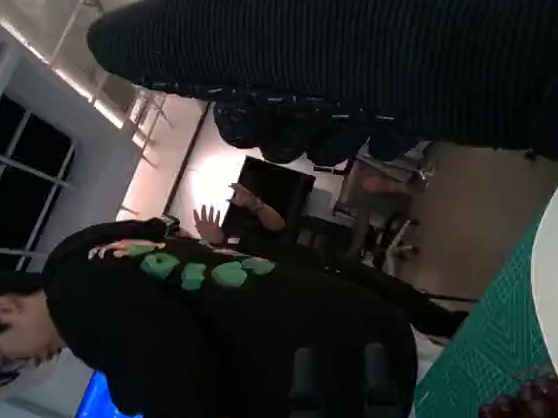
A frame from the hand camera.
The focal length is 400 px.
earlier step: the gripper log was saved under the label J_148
Does the point at column 215, row 313 fall at a range of less than 30 cm from the camera?

No

Estimate depth: pixel column 232, row 23. I need it in cm.

7.8

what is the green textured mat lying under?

a white round thing, maybe a plate

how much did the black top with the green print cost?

can't tell from the photo

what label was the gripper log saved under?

it was saved under J_148.

Between pixel column 469, row 10 and pixel column 190, row 80, what's closest to the camera?

pixel column 469, row 10

What distance is pixel column 441, row 19 from the camera at in cm?

6.2

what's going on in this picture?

it's a tilted indoor view of someone in a black top with a green print, with black gripper parts at the top, a green mat and some dark reddish fruit on the right, and a room with office chairs behind.

